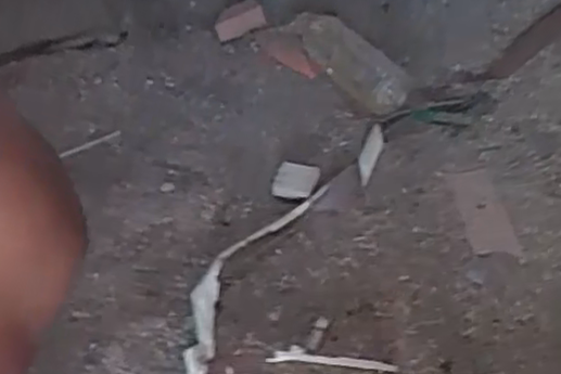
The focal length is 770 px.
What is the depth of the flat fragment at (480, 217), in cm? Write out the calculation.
Opposite edges: (466, 171), (497, 252)
Real size ≈ 8.6 cm
Apparent size = √((497 − 466)² + (252 − 171)²) = 87 px
Depth = focal length × real size / apparent size = 770 × 8.6 / 87 = 76.1 cm
